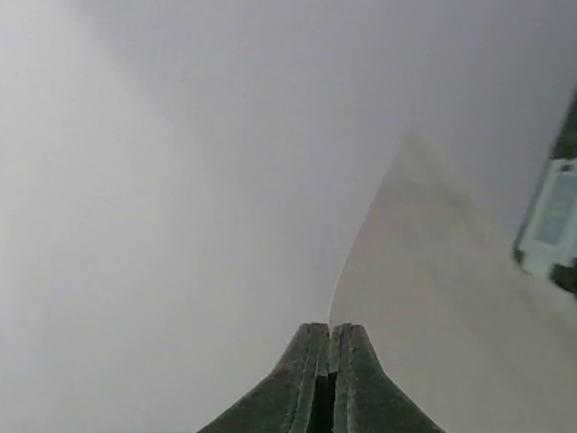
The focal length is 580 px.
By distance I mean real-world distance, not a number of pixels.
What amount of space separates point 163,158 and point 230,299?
21.6 cm

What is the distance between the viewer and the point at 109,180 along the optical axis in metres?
0.835

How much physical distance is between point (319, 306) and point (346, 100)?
11.43 inches

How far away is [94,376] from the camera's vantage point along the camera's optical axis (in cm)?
85.3

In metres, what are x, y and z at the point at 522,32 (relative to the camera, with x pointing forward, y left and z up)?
(0.779, -0.323, 0.255)

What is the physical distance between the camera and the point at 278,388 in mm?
96

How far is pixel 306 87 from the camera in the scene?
0.806m

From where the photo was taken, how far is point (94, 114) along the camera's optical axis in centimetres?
83.3

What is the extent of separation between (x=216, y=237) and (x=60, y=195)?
0.729 ft

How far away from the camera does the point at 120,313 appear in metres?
0.844

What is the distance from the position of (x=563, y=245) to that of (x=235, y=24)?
533 mm

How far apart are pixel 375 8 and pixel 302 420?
2.585ft

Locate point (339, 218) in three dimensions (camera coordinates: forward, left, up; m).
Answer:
(0.808, -0.072, -0.004)

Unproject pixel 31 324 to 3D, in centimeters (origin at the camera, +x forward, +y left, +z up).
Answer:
(85.7, 36.4, -15.5)

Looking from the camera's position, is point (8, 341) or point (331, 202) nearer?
point (331, 202)

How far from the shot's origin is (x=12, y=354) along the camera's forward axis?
86.2 cm

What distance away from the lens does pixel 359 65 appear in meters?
0.800

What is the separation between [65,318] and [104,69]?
1.155ft

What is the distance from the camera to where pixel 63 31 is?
83.3 cm
